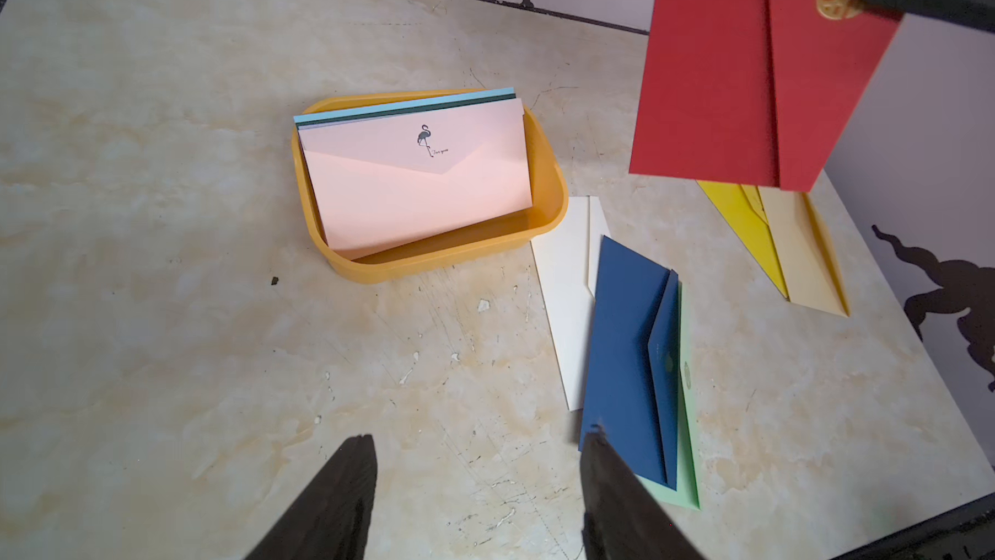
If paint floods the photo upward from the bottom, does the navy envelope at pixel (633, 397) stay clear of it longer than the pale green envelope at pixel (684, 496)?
Yes
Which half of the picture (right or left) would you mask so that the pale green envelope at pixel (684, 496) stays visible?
Left
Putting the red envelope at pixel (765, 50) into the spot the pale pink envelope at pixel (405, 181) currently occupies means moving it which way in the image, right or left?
Left
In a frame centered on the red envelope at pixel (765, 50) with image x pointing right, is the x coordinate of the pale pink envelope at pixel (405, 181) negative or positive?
Negative
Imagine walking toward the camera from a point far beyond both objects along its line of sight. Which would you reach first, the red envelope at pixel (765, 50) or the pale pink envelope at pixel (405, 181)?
The pale pink envelope
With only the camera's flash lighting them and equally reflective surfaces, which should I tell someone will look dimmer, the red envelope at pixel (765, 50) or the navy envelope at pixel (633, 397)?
The navy envelope
